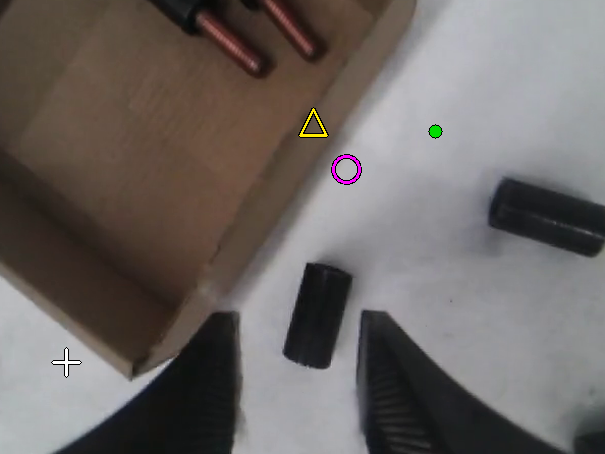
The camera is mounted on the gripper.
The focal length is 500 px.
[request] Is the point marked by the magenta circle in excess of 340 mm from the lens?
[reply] No
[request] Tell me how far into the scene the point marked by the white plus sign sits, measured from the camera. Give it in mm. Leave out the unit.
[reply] 202
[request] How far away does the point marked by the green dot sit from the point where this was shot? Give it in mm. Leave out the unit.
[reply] 181
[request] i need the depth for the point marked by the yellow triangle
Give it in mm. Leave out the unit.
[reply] 150
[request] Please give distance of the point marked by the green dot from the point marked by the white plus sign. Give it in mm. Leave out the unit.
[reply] 168
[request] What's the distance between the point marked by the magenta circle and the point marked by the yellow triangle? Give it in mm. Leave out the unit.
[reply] 39
